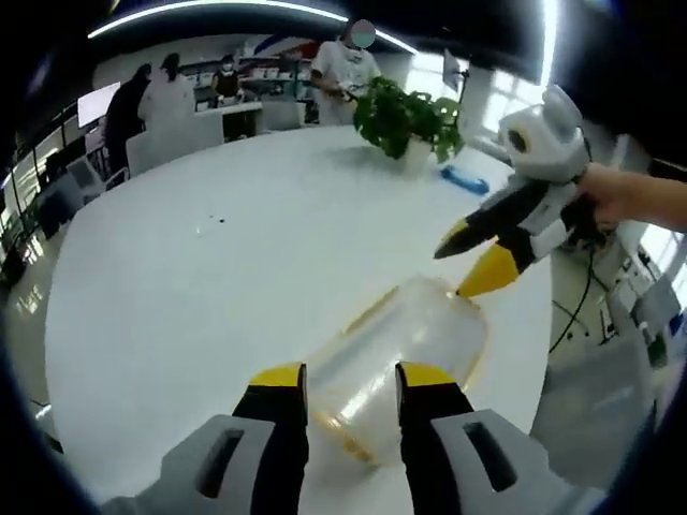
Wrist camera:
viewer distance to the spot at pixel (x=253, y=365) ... 20 cm
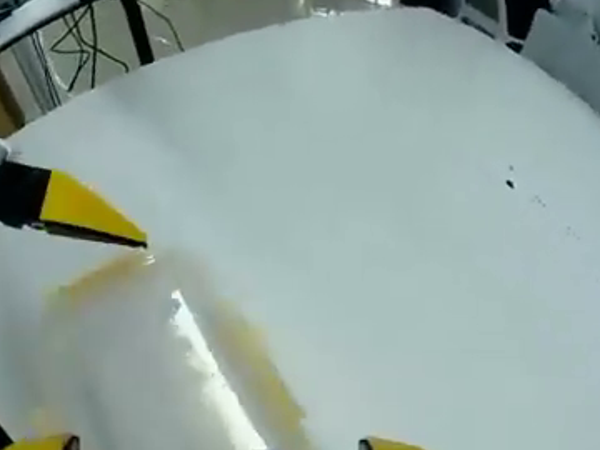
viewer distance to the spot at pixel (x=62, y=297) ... 23 cm
